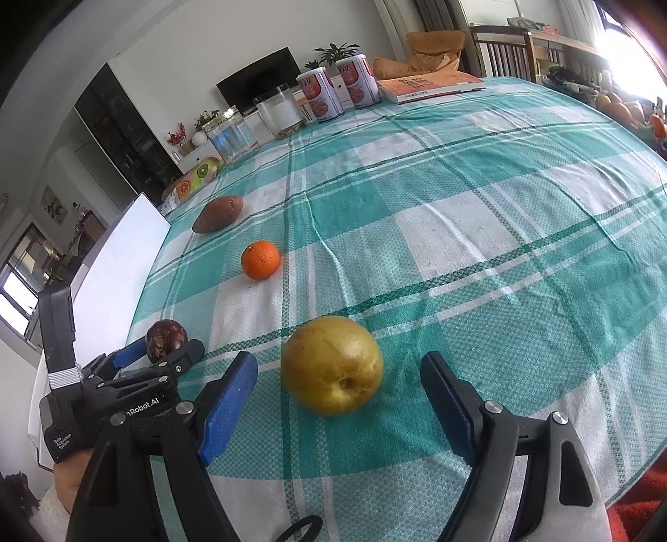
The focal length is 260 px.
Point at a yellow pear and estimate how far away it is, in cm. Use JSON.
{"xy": [332, 371], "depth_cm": 10.0}
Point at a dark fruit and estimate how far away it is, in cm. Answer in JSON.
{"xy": [166, 339], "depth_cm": 18.9}
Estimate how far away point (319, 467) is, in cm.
11.0
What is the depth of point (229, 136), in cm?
45.5
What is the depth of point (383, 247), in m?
0.185
